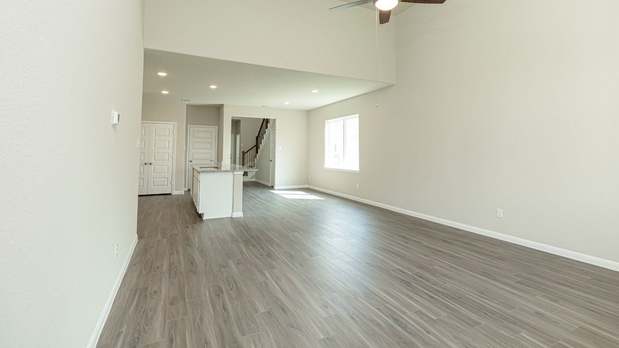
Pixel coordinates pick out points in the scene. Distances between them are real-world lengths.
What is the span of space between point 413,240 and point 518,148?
1.88 metres

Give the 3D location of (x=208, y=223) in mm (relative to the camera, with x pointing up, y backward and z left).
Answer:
(-820, -4555, 1689)

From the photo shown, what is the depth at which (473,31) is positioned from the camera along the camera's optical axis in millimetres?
4188

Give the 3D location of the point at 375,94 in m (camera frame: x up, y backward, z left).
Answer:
(1.82, -6.20, -1.49)

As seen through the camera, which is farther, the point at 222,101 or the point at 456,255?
the point at 222,101

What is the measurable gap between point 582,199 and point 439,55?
298 centimetres

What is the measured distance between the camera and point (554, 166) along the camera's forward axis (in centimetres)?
332

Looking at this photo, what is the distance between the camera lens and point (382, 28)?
17.9 ft

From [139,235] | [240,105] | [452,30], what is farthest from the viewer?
[240,105]

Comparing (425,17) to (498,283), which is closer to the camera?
(498,283)

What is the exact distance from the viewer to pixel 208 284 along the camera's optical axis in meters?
2.39

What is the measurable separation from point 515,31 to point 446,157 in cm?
196

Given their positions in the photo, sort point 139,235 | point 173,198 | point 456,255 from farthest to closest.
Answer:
point 173,198
point 139,235
point 456,255

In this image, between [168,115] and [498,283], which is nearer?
[498,283]

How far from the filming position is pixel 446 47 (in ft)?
15.1

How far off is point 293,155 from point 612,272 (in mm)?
7371

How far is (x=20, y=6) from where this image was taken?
2.33 feet

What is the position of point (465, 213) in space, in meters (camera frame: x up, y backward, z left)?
(-0.62, -4.33, -2.48)

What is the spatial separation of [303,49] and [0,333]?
478 cm

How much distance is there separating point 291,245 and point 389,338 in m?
1.90

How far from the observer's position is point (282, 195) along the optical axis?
7.60 m

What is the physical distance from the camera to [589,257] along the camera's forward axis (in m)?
3.04

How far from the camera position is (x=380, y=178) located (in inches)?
239
